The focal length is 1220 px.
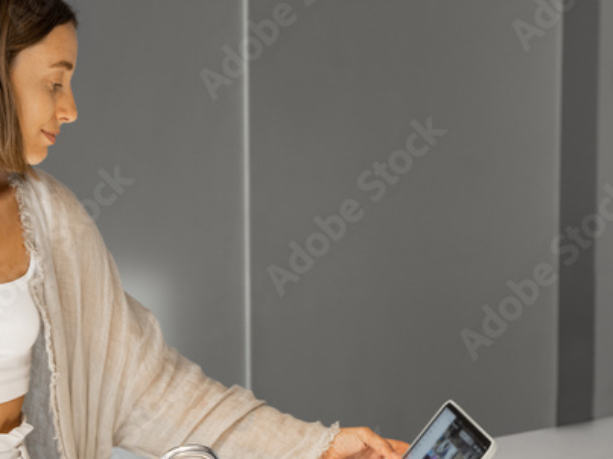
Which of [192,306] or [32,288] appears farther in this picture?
[192,306]

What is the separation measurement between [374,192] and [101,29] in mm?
1020

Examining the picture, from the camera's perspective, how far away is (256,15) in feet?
11.8

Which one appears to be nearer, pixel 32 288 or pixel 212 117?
pixel 32 288

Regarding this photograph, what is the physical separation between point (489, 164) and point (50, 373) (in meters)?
2.30

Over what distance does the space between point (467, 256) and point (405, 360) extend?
39 cm

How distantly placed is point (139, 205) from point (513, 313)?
1231 millimetres

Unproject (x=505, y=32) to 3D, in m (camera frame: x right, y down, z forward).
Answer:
(0.58, -0.58, 3.70)

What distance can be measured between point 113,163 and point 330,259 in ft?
2.67

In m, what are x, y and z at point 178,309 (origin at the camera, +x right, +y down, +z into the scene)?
(-0.38, 0.24, 3.57)

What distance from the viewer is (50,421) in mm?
1731

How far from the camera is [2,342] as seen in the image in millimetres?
1645

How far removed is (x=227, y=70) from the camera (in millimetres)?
3588

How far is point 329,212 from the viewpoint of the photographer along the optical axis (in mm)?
3770

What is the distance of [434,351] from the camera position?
12.8 feet

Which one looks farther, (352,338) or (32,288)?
(352,338)

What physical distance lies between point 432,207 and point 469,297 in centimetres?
30

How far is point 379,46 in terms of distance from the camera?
3769 mm

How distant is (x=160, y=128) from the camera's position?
3.45 m

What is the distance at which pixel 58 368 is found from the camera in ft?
5.59

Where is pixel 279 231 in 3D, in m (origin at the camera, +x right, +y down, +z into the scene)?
(-0.09, 0.01, 3.71)
